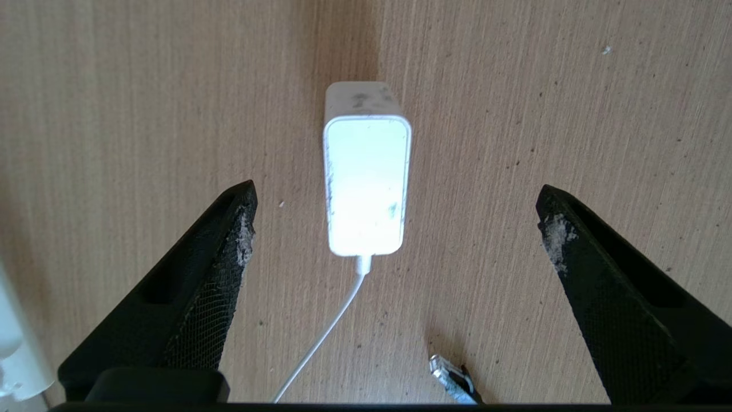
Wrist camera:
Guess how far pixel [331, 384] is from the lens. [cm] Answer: 23.2 cm.
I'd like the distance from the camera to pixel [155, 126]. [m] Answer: Approximately 0.195 m.
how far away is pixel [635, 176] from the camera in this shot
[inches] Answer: Its depth is about 8.1 in.
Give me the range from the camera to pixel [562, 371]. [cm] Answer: Depth: 23.9 cm.
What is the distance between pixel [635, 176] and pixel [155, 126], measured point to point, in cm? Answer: Just about 26.2 cm.
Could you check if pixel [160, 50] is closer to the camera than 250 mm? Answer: yes
